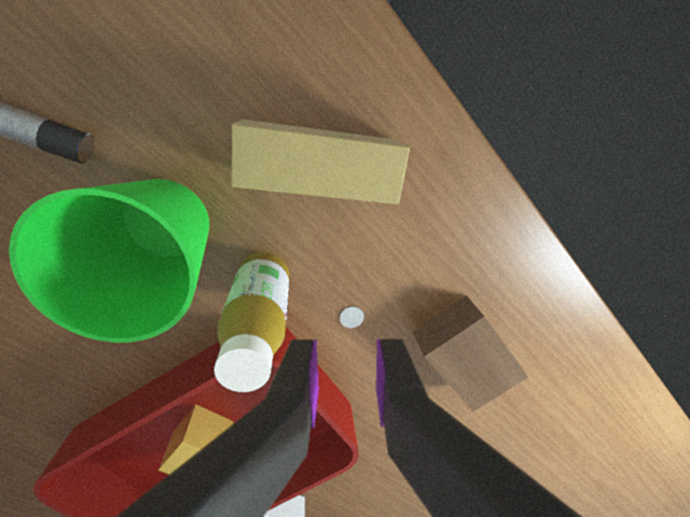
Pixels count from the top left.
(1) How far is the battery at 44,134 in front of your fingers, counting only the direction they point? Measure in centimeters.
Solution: Approximately 15.0 cm.
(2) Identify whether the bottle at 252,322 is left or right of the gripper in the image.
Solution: Left, I think.
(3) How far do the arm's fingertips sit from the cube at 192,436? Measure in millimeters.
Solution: Around 288 mm, I'd say.
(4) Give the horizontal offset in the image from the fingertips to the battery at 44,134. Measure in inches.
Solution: Maybe 7.6 in to the left.
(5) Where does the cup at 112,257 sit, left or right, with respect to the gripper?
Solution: Left, that's it.
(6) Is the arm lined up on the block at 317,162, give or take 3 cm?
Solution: no
